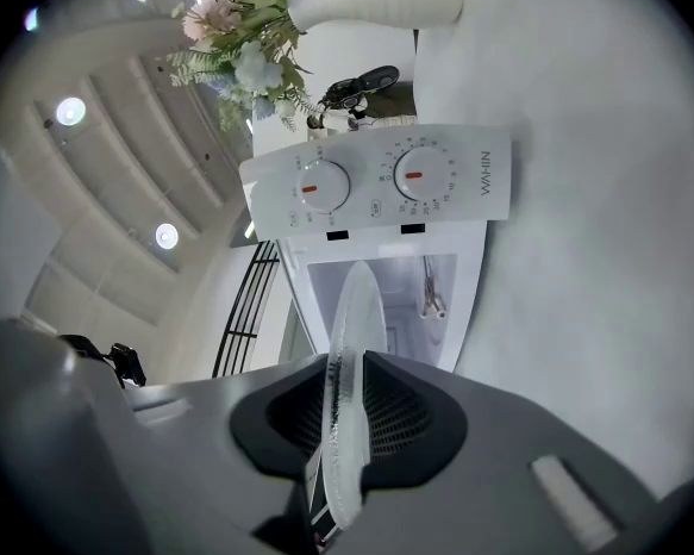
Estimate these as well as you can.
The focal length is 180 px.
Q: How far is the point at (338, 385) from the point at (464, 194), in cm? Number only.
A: 16.7
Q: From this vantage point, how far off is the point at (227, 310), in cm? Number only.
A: 314.3
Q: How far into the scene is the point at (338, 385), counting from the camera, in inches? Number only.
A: 4.0
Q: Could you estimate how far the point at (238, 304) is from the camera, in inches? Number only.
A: 125.9
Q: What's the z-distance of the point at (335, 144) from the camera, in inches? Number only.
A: 4.7
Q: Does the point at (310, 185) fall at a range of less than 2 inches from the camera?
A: no
